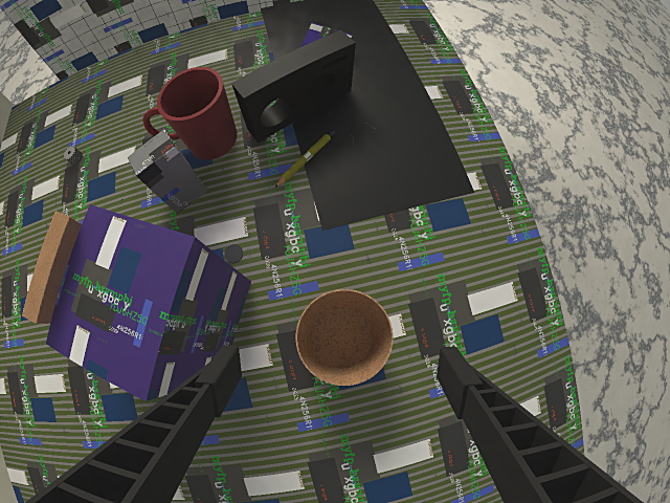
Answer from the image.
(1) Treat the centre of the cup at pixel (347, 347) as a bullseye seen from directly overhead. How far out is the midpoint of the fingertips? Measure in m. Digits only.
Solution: 0.017
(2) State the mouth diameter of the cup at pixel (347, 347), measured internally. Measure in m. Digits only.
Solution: 0.088
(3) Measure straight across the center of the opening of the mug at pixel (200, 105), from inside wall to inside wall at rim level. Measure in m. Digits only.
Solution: 0.077
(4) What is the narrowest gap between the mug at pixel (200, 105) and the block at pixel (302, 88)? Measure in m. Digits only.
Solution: 0.010
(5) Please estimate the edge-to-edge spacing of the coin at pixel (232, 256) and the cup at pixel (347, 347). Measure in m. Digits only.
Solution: 0.116
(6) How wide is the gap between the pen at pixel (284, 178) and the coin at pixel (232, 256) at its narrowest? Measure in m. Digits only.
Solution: 0.089
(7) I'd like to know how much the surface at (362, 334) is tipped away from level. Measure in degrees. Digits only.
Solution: 0
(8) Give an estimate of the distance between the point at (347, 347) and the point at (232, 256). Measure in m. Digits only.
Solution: 0.178
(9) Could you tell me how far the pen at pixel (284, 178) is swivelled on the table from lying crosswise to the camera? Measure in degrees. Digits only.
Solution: 49
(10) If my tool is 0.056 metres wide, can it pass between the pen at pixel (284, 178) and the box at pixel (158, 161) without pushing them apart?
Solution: Yep.
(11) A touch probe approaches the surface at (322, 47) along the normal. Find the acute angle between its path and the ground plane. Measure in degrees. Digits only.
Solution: 90
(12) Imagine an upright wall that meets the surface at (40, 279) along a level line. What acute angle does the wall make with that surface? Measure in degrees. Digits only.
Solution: 77
